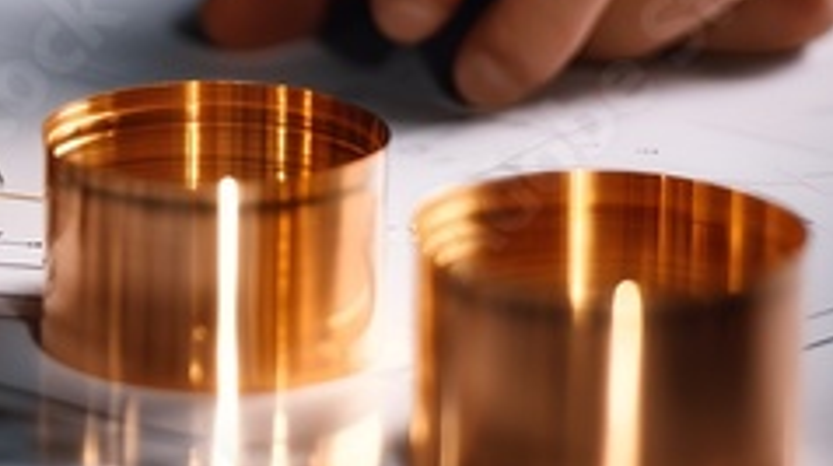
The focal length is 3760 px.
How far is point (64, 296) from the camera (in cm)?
56.4
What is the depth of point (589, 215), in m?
0.56
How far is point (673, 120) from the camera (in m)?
0.67
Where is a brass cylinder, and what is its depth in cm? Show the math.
Location: (607, 352)
Edges: (418, 327), (796, 376)
Apparent size = sqrt((796 - 418)^2 + (376 - 327)^2) = 381 px
Physical size ≈ 5.2 cm
Depth = focal length * physical size / apparent size = 3760 * 5.2 / 381 = 51.3 cm
